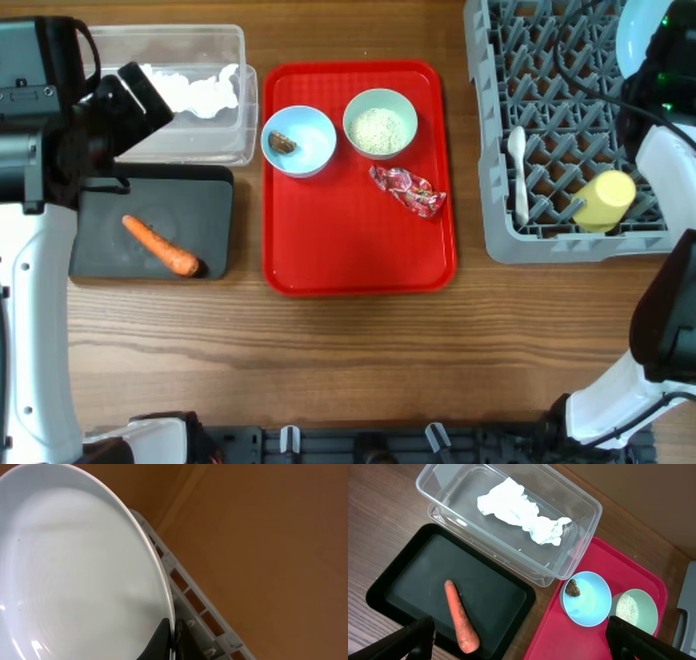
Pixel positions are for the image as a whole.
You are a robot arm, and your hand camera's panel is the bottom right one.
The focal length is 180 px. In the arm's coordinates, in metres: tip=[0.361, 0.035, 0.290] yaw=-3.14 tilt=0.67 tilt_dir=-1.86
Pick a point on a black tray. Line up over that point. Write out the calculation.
Black tray: pixel (402, 581)
Spot straight below the gripper: (490, 601)
Error right in the image ≈ -0.178 m
Error up in the image ≈ 0.038 m
Image right, in the arm's axes = (cos(yaw), sin(yaw)) = (cos(-3.14), sin(-3.14)) = (-1.000, -0.002)
Image up, in the arm's axes = (-sin(yaw), cos(yaw)) = (0.002, -1.000)
Move = error right × image right + error up × image up = -0.178 × (-1.000, -0.002) + 0.038 × (0.002, -1.000) = (0.178, -0.038) m
New position = tip + move = (0.361, 0.035) + (0.178, -0.038) = (0.539, -0.003) m
Length of the move = √(0.178² + (-0.038)²) = 0.182 m
Lined up already (within 0.02 m)? 0.182 ≥ 0.02, so no
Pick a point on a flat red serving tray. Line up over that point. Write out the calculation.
Flat red serving tray: pixel (555, 633)
Spot straight below the gripper: (490, 601)
Error right in the image ≈ 0.149 m
Error up in the image ≈ -0.069 m
Image right, in the arm's axes = (cos(yaw), sin(yaw)) = (cos(-3.14), sin(-3.14)) = (-1.000, -0.002)
Image up, in the arm's axes = (-sin(yaw), cos(yaw)) = (0.002, -1.000)
Move = error right × image right + error up × image up = 0.149 × (-1.000, -0.002) + (-0.069) × (0.002, -1.000) = (-0.149, 0.069) m
New position = tip + move = (0.361, 0.035) + (-0.149, 0.069) = (0.212, 0.104) m
Length of the move = √((-0.149)² + 0.069²) = 0.164 m
Lined up already (within 0.02 m)? 0.164 ≥ 0.02, so no
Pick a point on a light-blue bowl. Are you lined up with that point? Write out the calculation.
Light-blue bowl: pixel (590, 608)
Spot straight below the gripper: (490, 601)
Error right in the image ≈ 0.240 m
Error up in the image ≈ -0.014 m
Image right, in the arm's axes = (cos(yaw), sin(yaw)) = (cos(-3.14), sin(-3.14)) = (-1.000, -0.002)
Image up, in the arm's axes = (-sin(yaw), cos(yaw)) = (0.002, -1.000)
Move = error right × image right + error up × image up = 0.240 × (-1.000, -0.002) + (-0.014) × (0.002, -1.000) = (-0.240, 0.014) m
New position = tip + move = (0.361, 0.035) + (-0.240, 0.014) = (0.121, 0.049) m
Length of the move = √((-0.240)² + 0.014²) = 0.240 m
Lined up (within 0.02 m)? 0.240 ≥ 0.02, so no
